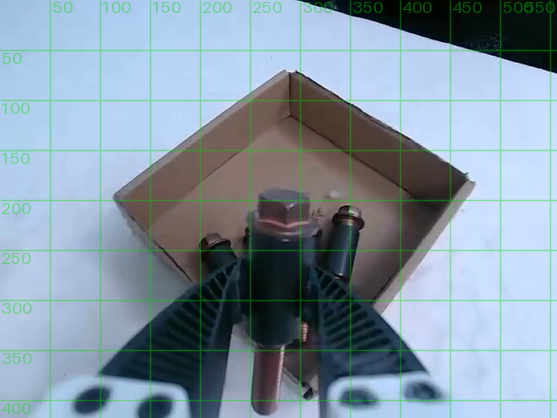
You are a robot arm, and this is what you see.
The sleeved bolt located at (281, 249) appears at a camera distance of 0.116 meters.
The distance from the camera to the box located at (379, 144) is 0.286 meters.
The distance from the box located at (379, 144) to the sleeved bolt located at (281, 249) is 0.193 meters.
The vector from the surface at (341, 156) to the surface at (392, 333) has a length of 0.229 meters.
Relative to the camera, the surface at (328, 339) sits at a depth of 0.092 meters.
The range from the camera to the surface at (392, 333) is 0.094 meters.
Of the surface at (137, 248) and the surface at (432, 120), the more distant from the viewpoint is the surface at (432, 120).
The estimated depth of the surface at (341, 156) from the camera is 0.311 meters.
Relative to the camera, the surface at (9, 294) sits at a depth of 0.226 meters.
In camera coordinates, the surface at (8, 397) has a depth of 0.198 meters.
